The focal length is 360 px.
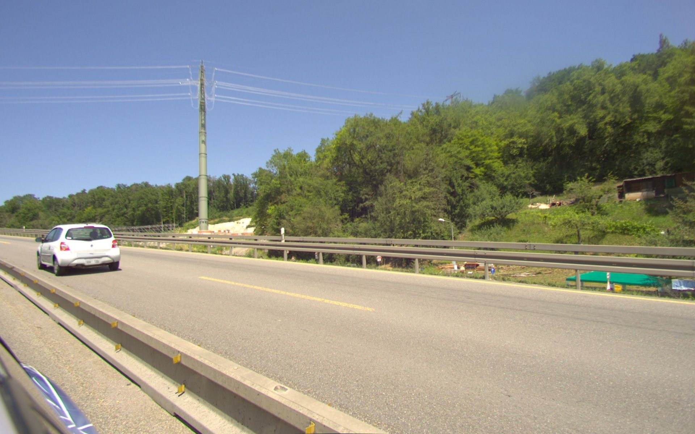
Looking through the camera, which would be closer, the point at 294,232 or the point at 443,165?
the point at 443,165

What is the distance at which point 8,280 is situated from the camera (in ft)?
29.4

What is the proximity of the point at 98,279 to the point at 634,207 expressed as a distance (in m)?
54.5

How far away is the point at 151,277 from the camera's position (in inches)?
400

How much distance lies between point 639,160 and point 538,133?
47.3ft

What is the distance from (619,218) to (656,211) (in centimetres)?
360

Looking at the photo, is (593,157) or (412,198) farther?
(593,157)

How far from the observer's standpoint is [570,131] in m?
56.0

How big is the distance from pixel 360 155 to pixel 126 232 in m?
56.7

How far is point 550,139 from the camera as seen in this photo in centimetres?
6029

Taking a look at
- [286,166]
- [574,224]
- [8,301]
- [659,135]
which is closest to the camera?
[8,301]

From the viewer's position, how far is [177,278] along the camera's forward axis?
32.3 ft

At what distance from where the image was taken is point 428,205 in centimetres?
4878

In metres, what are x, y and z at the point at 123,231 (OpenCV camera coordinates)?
(-6.21, 0.42, 10.29)

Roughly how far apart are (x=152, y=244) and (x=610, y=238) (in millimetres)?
45591

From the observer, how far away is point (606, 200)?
48779 millimetres

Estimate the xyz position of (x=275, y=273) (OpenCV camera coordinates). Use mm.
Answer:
(-1882, 1586, 10239)

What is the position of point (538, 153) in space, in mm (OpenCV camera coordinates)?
(35328, -10839, 64898)

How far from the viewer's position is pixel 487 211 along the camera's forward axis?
50.3 meters

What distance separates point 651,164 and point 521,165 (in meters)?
17.6

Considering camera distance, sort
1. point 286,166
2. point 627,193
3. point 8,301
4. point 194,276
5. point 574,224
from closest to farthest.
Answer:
point 8,301
point 194,276
point 574,224
point 627,193
point 286,166

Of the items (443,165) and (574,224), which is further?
(443,165)

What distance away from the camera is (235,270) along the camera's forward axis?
36.4 ft
